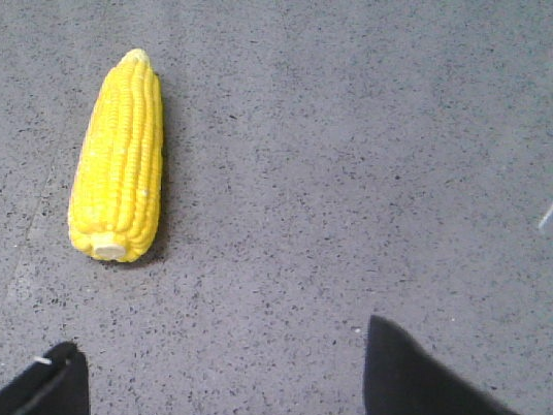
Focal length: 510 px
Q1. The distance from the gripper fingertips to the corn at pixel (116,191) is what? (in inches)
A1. Roughly 7.3 inches

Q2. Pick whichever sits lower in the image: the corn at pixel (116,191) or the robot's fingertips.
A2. The robot's fingertips

